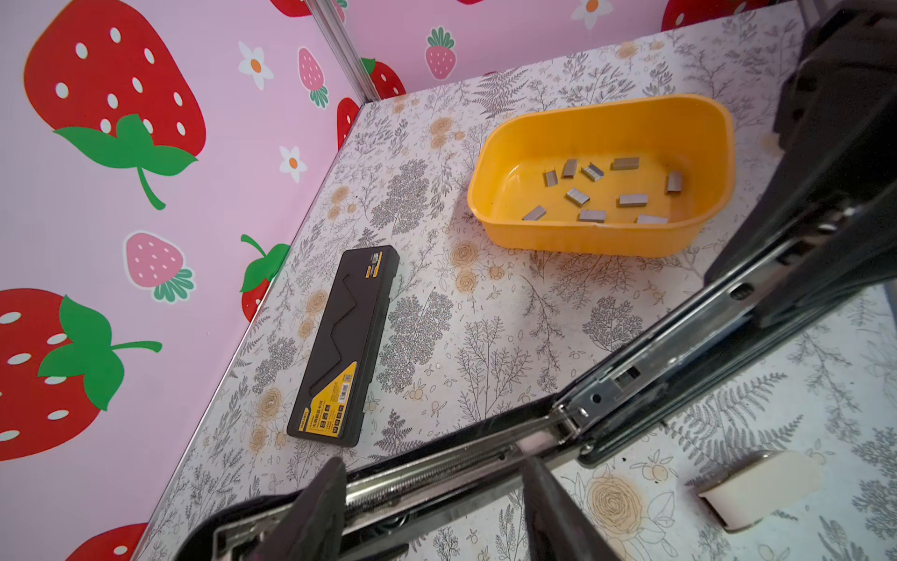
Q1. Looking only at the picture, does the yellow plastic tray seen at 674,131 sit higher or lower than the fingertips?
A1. higher

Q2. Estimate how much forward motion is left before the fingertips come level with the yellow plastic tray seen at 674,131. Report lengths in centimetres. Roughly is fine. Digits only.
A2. 32

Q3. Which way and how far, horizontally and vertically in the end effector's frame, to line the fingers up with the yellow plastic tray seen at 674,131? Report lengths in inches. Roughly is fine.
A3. right by 11, up by 3

